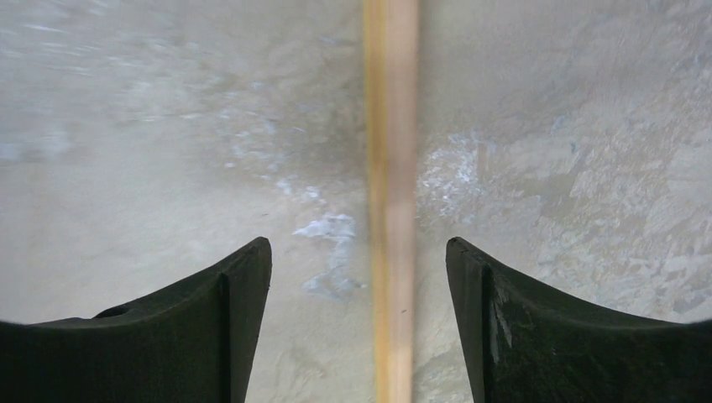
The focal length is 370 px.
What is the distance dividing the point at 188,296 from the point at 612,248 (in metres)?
0.248

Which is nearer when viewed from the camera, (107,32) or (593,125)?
(107,32)

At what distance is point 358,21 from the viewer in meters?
0.161

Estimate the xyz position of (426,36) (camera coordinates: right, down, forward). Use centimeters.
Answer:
(2.9, -7.9, 16.7)

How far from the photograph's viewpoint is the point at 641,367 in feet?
0.165

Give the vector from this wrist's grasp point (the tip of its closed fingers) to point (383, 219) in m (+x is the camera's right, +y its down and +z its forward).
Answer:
(0.013, -0.009, 0.053)

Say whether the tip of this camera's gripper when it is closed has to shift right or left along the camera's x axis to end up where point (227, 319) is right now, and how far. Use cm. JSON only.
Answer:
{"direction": "left", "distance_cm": 3.5}

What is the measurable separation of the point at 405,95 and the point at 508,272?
10.5cm

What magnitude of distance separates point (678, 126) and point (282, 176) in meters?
0.220

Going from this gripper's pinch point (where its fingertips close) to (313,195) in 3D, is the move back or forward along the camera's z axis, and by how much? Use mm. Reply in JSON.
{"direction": "forward", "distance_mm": 42}

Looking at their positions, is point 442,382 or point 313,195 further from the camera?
point 442,382

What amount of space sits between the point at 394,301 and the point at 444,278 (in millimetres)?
34

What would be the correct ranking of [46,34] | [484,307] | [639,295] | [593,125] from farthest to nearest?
[639,295]
[593,125]
[46,34]
[484,307]

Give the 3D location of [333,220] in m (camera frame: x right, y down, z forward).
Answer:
(-0.016, 0.007, 0.199)

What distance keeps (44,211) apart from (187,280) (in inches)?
5.37

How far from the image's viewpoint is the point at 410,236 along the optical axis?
0.686 ft

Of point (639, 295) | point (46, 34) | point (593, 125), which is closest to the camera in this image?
point (46, 34)

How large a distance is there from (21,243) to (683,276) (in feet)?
1.315

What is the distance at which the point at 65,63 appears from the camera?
0.153 meters

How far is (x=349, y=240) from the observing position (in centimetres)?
20.5

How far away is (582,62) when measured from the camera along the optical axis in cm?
18.0

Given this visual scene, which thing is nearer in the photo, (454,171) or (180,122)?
(180,122)

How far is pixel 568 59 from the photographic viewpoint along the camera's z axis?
0.179 meters

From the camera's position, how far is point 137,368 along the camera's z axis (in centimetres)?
6.1

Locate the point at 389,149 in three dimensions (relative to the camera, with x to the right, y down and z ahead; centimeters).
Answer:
(1.3, -3.0, 18.7)

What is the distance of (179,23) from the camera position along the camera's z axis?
0.153m

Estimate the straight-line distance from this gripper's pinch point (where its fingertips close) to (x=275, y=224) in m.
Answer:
0.065
